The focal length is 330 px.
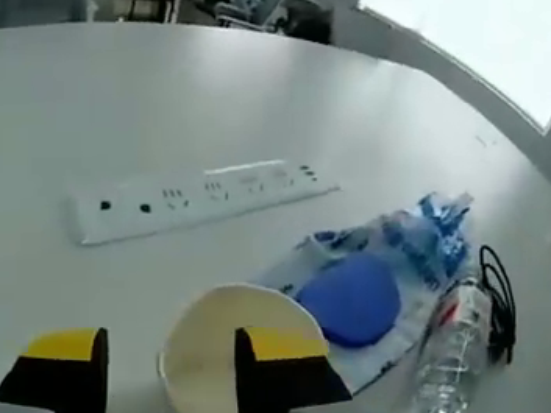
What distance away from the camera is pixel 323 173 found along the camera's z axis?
0.379 metres

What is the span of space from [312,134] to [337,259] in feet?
0.702

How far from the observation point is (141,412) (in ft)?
0.517

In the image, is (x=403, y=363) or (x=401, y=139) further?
(x=401, y=139)

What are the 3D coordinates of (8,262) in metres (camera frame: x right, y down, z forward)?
(-0.187, 0.047, 0.181)

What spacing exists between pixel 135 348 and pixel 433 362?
8.82 inches

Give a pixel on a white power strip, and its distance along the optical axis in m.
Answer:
[203, 198], 0.292 m

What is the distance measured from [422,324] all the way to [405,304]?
0.027m

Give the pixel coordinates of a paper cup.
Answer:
(208, 395)

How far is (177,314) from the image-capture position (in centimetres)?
21.0

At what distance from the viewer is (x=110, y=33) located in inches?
20.35

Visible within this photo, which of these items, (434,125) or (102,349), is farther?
(434,125)

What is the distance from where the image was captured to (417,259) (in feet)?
1.025

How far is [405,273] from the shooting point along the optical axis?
298mm

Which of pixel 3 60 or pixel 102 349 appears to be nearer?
pixel 102 349

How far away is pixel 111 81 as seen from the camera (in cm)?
38.8

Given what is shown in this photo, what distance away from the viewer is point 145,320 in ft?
0.652

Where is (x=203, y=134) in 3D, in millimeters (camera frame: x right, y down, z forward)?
(-80, -81, 362)

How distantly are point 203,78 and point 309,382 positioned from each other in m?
0.465
